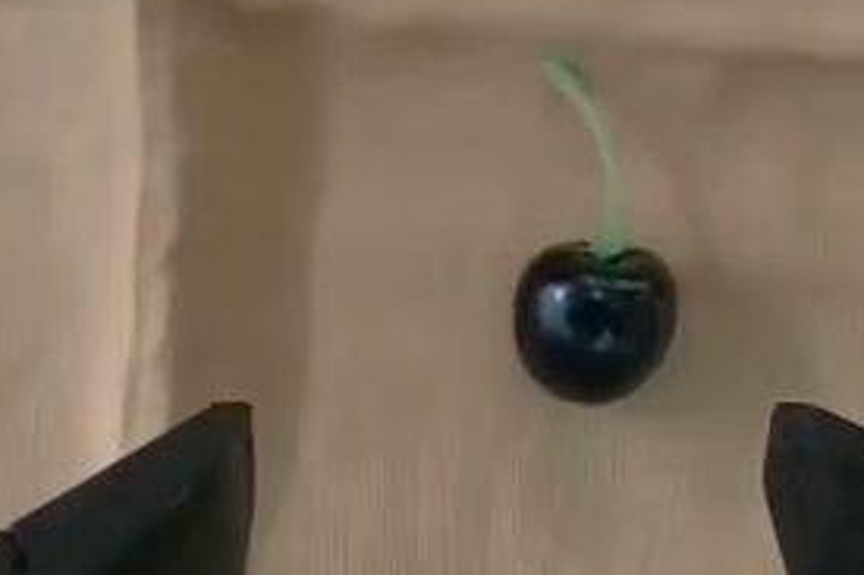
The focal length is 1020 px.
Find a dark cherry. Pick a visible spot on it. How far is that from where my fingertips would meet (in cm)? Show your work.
Where the fingertips would meet: pixel (534, 457), depth ≈ 11.0 cm
Dark cherry: pixel (598, 303), depth ≈ 14.9 cm
Forward = object depth - fingertip depth = 14.9 - 11.0 = 3.9 cm
Right of the fingertips ≈ 1.3 cm
Down from the fingertips ≈ -1.6 cm
Distance = √(forward² + right² + down²) = √(3.9² + 1.3² + (-1.6)²) = 4.4 cm
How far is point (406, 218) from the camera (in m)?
0.161
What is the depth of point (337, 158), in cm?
16.1
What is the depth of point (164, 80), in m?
0.160
